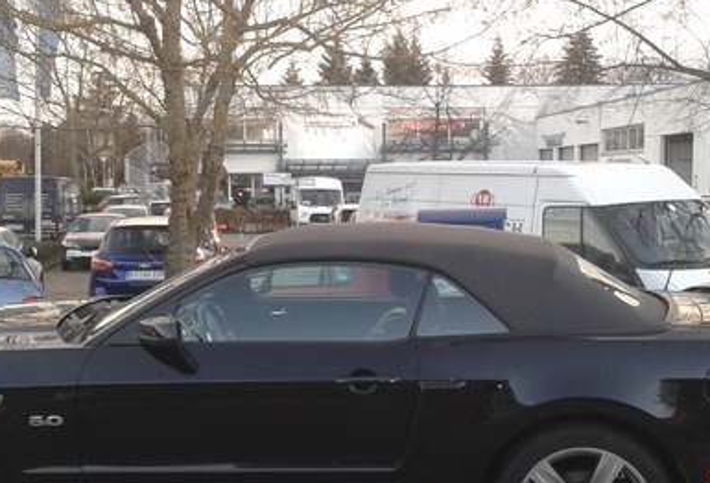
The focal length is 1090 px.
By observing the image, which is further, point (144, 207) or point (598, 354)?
point (144, 207)

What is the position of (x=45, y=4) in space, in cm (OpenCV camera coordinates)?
(-259, -198, 913)

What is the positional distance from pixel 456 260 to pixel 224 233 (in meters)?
40.7

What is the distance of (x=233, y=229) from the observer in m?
47.3

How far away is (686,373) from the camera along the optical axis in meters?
4.66

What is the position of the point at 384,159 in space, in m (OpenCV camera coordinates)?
(1.32, -3.68, 49.25)

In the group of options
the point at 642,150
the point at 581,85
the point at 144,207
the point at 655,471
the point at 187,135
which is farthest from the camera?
the point at 642,150

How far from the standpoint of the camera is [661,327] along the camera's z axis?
16.0ft

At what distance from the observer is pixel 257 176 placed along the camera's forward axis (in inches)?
2550

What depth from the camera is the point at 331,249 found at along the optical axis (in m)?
5.03

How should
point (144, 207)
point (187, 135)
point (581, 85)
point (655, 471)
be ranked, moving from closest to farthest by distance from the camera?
point (655, 471) < point (187, 135) < point (581, 85) < point (144, 207)

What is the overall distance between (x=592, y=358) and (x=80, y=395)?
2224 millimetres

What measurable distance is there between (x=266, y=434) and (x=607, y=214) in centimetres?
578

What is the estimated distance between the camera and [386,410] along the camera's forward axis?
15.4ft

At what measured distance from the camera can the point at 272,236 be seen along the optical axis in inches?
212

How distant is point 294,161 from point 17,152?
75.2 ft

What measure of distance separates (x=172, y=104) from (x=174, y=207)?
3.98ft

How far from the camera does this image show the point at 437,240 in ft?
17.0

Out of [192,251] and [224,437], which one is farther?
[192,251]

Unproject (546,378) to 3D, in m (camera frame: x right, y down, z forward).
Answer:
(0.81, 0.58, 4.64)

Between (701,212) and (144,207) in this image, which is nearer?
(701,212)

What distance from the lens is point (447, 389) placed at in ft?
15.3

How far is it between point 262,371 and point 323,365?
0.27m
